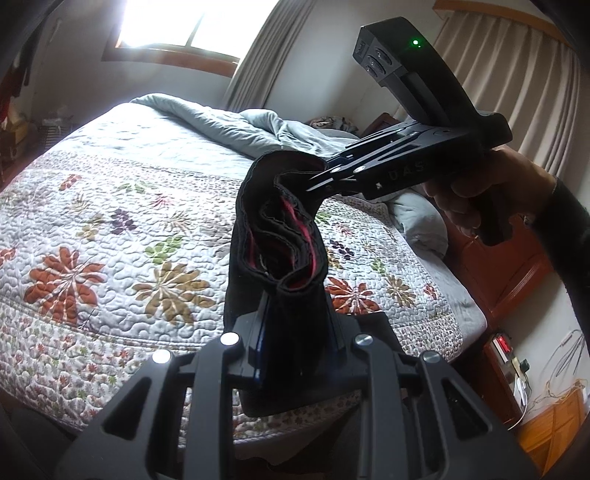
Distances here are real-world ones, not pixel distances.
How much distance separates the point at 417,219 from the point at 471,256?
43.6cm

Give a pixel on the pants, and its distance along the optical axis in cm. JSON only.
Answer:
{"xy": [280, 236], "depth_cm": 11.9}

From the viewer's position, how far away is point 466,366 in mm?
709

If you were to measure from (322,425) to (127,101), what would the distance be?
2424 millimetres

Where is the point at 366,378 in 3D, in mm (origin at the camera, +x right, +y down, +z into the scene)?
(23, 45, 63)

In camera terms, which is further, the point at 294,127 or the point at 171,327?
the point at 294,127

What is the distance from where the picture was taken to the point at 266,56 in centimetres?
142.0

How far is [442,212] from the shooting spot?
3.778ft

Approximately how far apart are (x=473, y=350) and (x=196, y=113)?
187.1 centimetres

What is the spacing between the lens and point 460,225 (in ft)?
0.547

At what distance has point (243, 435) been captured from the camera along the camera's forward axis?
223 mm

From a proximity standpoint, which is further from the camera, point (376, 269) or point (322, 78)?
point (322, 78)

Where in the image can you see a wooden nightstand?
(496, 375)

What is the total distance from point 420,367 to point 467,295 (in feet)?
3.699

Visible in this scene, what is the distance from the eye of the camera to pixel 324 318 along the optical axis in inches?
3.62

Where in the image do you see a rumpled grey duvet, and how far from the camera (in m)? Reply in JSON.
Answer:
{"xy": [229, 122], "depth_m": 1.127}

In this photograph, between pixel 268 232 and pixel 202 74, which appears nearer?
pixel 268 232

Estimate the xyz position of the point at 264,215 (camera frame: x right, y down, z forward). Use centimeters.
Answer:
(-1.9, -1.6, 12.9)

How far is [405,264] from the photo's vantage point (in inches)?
31.19

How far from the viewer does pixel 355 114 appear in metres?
2.097
